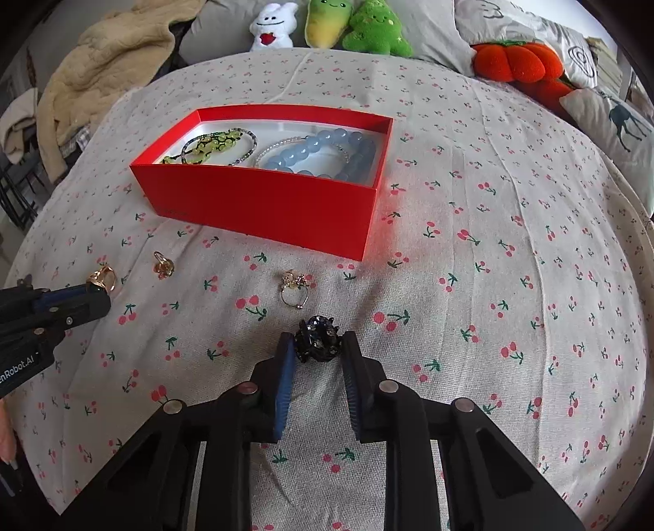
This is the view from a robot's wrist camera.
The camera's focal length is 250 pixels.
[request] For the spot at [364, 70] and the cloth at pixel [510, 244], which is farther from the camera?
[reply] spot at [364, 70]
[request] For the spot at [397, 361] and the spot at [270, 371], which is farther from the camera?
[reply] spot at [397, 361]
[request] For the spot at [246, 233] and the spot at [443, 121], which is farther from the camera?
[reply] spot at [443, 121]
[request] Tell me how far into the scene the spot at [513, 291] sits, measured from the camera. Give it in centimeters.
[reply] 12.9
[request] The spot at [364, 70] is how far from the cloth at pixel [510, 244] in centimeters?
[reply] 33.1
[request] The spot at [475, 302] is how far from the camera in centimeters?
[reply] 12.8
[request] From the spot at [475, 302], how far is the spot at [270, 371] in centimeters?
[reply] 11.9
